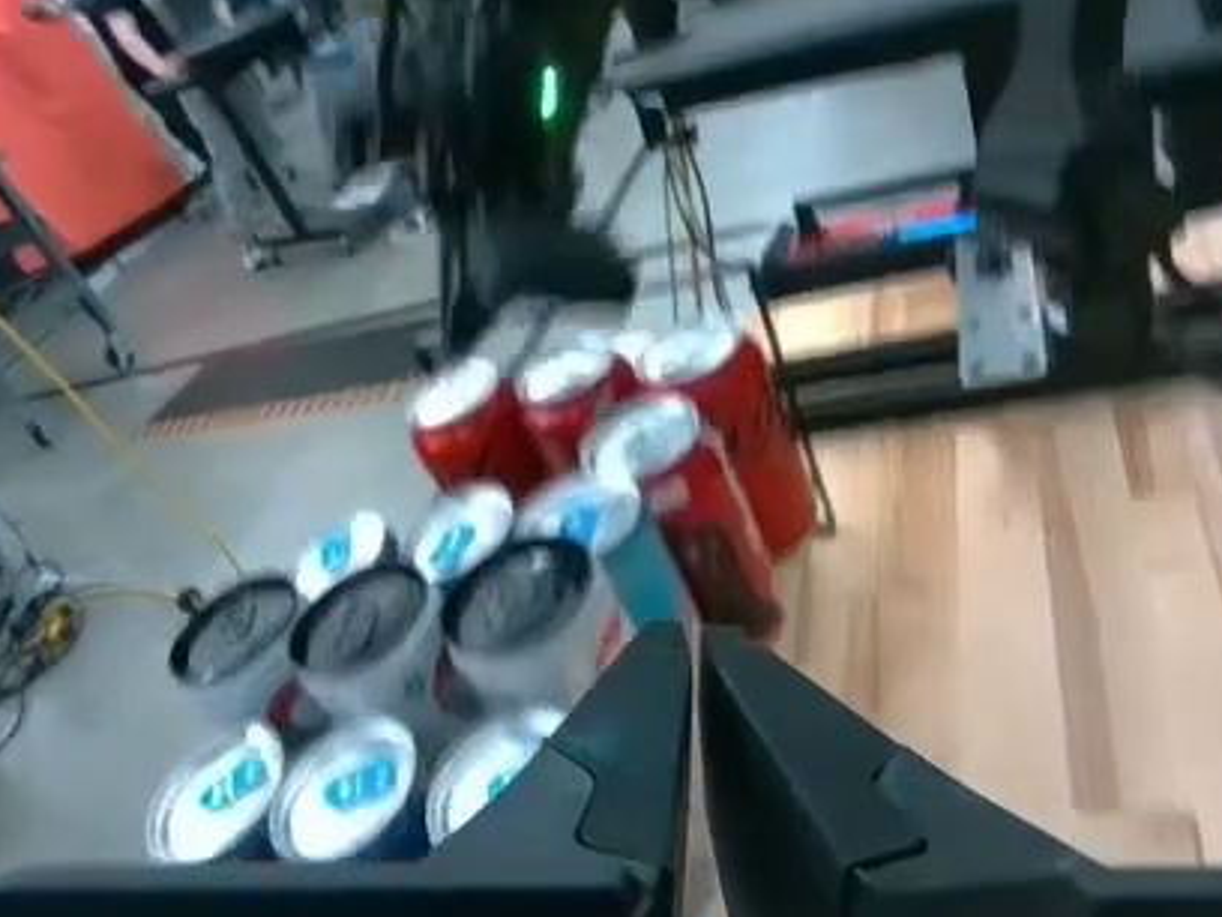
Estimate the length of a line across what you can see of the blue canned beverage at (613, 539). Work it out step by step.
Real size ≈ 7.3 cm
Edge pixels: (550, 485), (690, 607)
Apparent size = √((690 − 550)² + (607 − 485)²) = 186 px
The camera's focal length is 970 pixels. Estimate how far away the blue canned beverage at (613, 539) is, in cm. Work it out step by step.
Depth = focal length × real size ÷ apparent size = 970 × 7.3 ÷ 186 = 38.1 cm
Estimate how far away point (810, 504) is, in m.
0.501
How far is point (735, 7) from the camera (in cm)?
99.6
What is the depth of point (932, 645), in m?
0.483
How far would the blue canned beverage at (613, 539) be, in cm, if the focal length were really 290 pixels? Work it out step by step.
Depth = focal length × real size ÷ apparent size = 290 × 7.3 ÷ 186 = 11.4 cm
